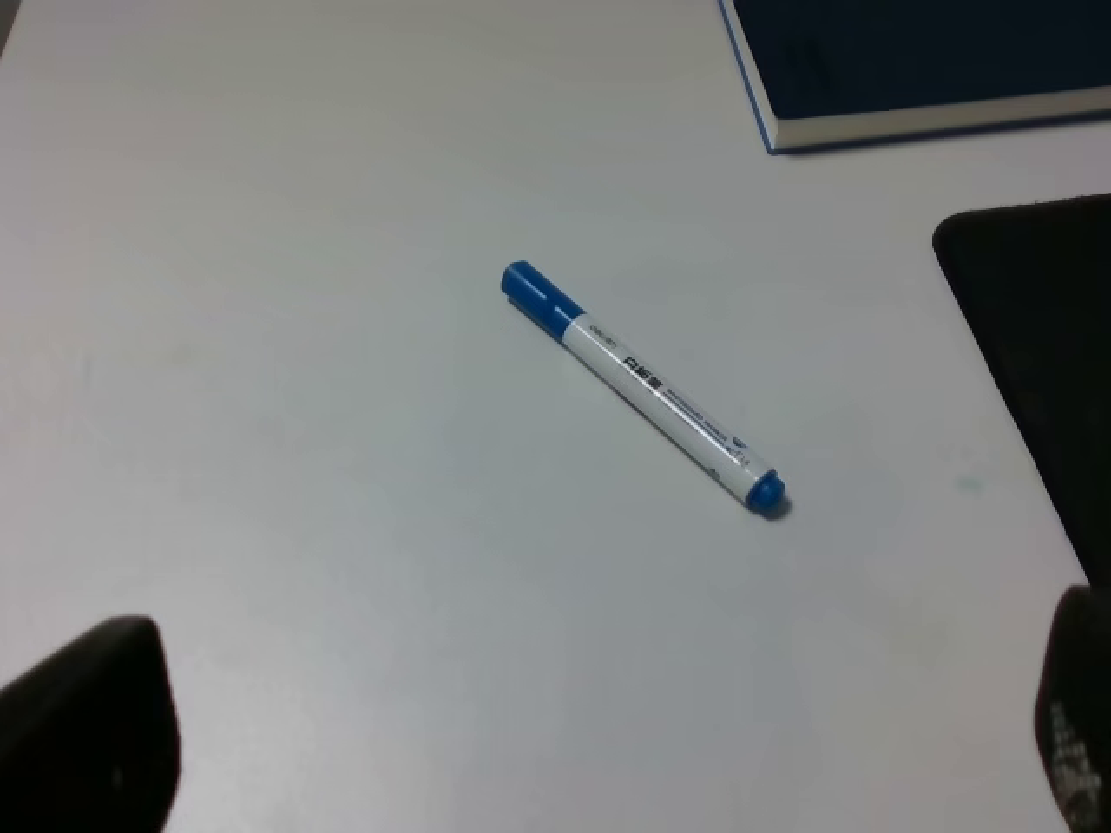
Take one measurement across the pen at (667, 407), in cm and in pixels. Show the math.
Actual size ≈ 14.1 cm
Endpoints: (506, 267), (783, 509)
Size in pixels = √((783 − 506)² + (509 − 267)²) = 368 px
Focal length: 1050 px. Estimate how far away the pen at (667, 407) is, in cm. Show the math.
Distance from the camera = focal length × actual size ÷ size in pixels = 1050 × 14.1 ÷ 368 = 40.2 cm
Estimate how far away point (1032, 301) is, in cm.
42.4
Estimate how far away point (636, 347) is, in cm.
41.0
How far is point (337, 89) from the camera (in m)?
0.48
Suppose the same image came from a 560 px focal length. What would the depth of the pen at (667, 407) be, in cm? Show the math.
Distance from the camera = focal length × actual size ÷ size in pixels = 560 × 14.1 ÷ 368 = 21.5 cm
